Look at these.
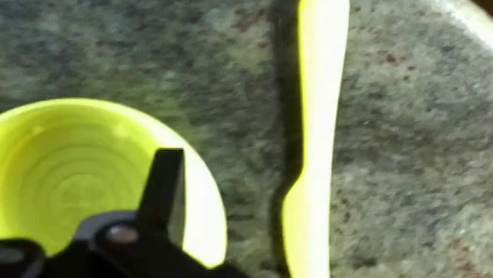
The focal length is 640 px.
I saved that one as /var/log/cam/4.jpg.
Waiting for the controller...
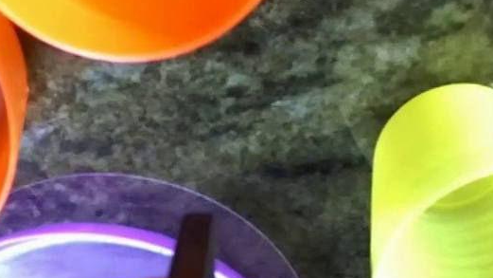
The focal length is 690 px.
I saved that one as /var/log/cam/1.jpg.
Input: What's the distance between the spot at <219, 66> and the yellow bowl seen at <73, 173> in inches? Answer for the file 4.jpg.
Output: 3.3 inches
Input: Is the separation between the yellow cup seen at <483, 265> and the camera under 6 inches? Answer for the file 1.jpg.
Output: no
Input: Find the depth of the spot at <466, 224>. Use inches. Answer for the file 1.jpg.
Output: 10.2 inches
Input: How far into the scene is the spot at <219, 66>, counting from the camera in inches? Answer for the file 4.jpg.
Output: 11.9 inches
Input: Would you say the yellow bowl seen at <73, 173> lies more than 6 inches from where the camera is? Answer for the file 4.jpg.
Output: yes
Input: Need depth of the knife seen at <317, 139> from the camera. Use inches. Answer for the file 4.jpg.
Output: 12.5 inches
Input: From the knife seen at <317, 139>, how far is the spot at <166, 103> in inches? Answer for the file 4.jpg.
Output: 3.0 inches
